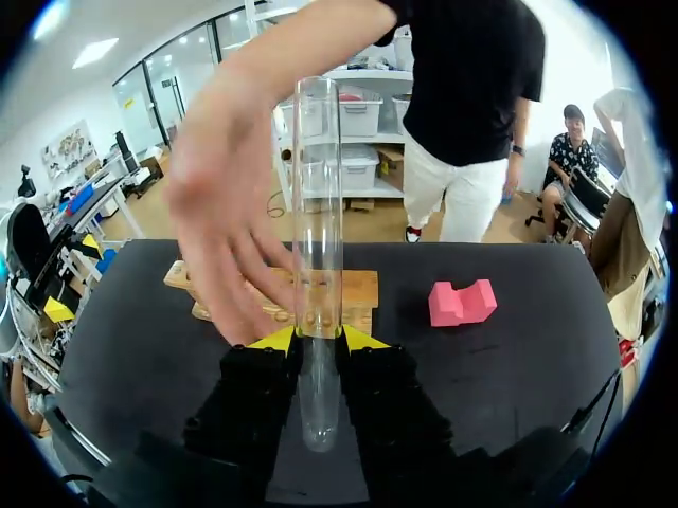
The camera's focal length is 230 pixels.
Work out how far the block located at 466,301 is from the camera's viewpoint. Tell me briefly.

Around 0.233 m.

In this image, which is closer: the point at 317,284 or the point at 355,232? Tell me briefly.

Looks like the point at 317,284.

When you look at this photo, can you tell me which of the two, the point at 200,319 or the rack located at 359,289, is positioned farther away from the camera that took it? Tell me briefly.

The point at 200,319 is farther.

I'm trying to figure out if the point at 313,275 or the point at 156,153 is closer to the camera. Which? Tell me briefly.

The point at 313,275, it seems.

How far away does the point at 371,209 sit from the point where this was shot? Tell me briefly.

Maybe 1.589 m.

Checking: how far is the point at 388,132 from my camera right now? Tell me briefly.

I'd say 1.217 m.

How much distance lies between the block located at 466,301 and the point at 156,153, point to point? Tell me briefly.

I'd say 4.173 m.

